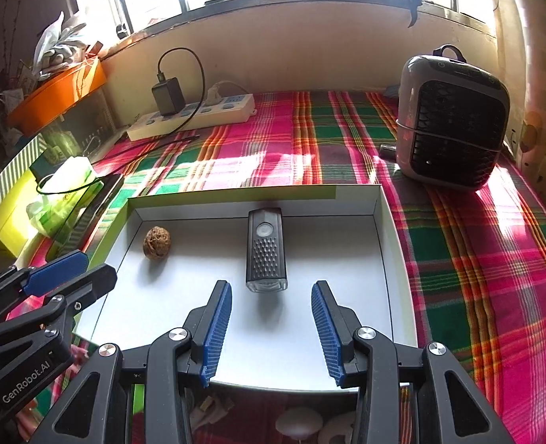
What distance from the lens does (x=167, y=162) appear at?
12.61 inches

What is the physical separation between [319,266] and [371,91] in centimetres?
41.3

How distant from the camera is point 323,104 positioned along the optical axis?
0.387 meters

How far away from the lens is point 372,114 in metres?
0.347

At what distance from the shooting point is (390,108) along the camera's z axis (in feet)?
1.177

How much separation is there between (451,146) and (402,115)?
5.6cm

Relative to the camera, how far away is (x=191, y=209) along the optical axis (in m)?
0.221

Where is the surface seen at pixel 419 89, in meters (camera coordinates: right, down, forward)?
(0.125, -0.113, 0.158)

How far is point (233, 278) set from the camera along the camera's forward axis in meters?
0.181

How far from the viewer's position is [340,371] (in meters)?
0.066

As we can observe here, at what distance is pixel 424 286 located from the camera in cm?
15.3

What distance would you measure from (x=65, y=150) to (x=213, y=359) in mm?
546

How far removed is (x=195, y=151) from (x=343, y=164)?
201 millimetres

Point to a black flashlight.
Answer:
[265, 249]

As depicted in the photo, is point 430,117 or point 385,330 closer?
point 385,330

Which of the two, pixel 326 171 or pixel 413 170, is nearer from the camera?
pixel 413 170

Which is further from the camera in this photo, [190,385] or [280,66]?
[280,66]

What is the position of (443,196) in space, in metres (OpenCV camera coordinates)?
(0.176, -0.027, 0.207)
